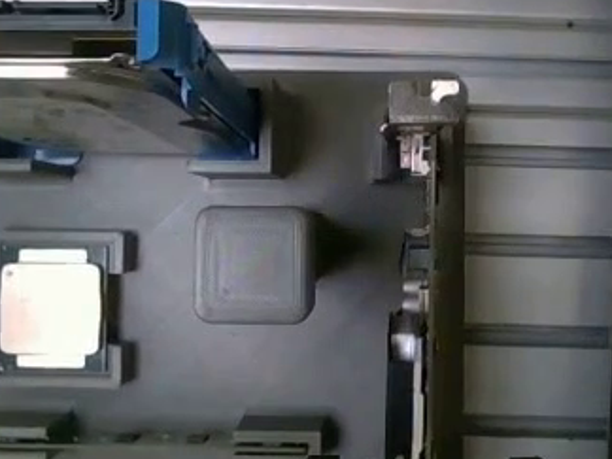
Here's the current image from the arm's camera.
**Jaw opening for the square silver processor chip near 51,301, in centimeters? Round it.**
4 centimeters

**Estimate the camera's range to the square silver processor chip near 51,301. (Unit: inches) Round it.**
12 inches

